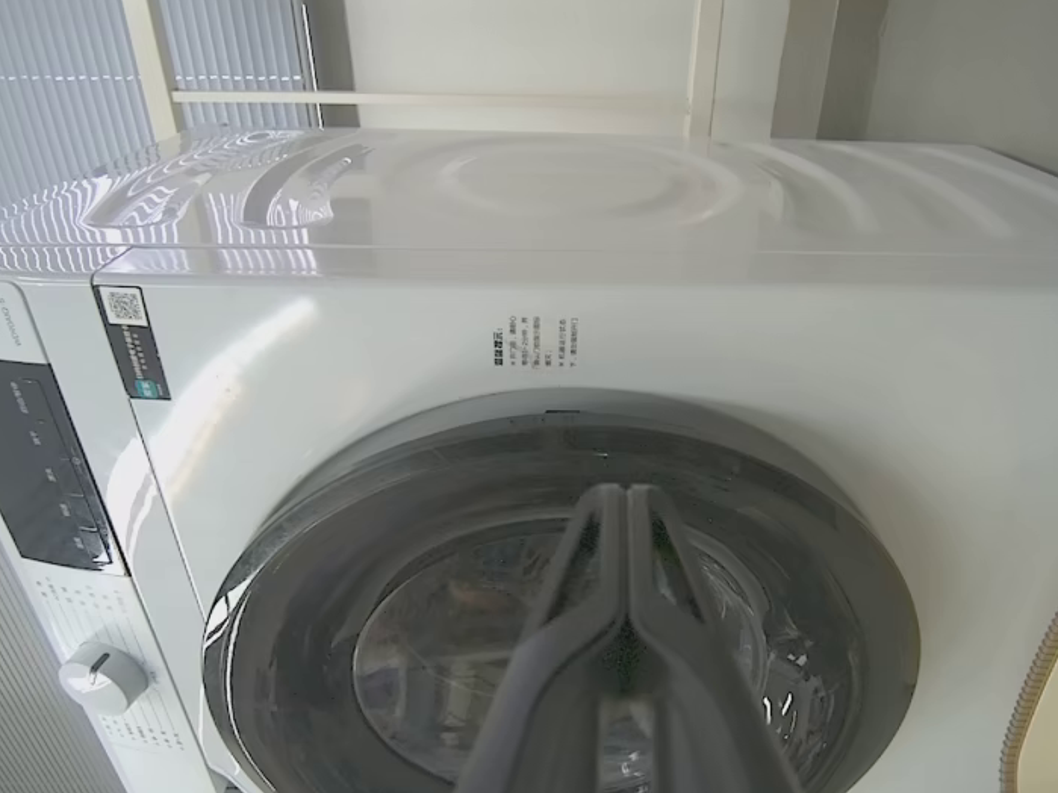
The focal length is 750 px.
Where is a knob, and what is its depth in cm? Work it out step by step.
Position in the image: (102, 677)
Edges: (75, 651), (129, 705)
Size in the image = √((129 - 75)² + (705 - 651)²) = 76 px
Physical size ≈ 5.1 cm
Depth = focal length · physical size / size in the image = 750 · 5.1 / 76 = 50.3 cm
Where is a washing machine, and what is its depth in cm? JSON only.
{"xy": [304, 347], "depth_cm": 37.8}
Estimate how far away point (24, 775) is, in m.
1.642
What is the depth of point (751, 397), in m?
0.404
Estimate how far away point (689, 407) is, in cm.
38.8
